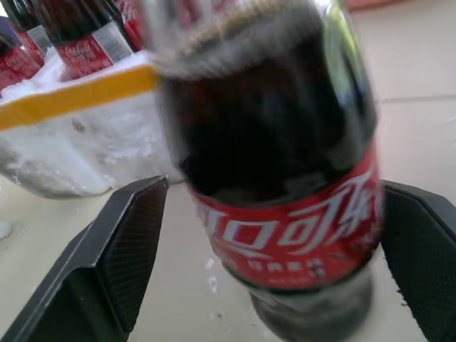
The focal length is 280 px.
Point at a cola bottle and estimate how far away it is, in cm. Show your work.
Position in the image: (87, 35)
Edges: (51, 41), (119, 13)
Size in the image = √((119 − 51)² + (41 − 13)²) = 74 px
True size ≈ 4.5 cm
Distance from the camera = focal length × true size ÷ size in the image = 280 × 4.5 ÷ 74 = 17.0 cm
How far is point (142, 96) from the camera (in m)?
0.161
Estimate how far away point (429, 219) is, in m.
0.065
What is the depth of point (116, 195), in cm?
7.5
